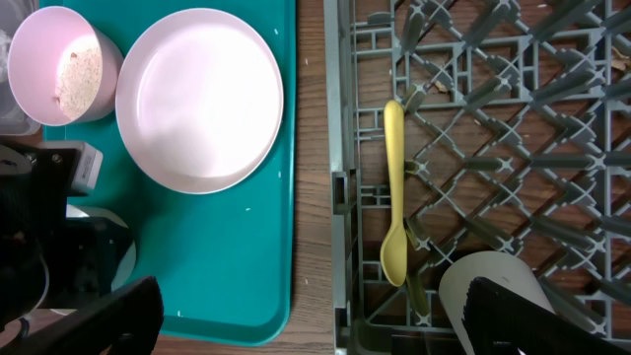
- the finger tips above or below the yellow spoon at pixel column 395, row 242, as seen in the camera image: below
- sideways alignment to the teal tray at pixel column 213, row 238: left: 109 mm
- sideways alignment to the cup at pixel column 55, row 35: left: 284 mm
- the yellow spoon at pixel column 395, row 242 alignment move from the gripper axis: right: 71 mm, down: 95 mm
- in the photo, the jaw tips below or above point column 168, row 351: above
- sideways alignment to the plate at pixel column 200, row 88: left: 121 mm
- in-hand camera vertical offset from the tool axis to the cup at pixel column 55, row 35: up: 68 mm
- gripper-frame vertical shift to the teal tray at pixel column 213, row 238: down: 135 mm
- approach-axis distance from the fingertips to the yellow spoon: 155 mm
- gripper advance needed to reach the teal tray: 216 mm
